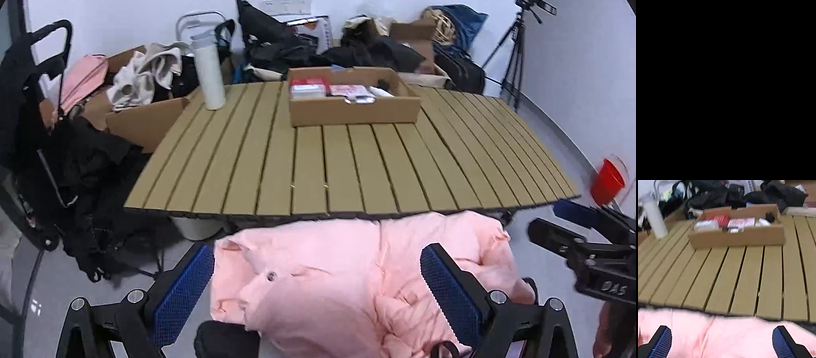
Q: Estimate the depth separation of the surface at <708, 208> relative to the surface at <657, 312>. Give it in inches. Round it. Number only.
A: 20
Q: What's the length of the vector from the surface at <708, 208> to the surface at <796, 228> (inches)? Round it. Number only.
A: 20
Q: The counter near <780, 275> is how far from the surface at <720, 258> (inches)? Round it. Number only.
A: 7
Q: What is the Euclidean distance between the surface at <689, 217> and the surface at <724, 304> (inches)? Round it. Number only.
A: 27
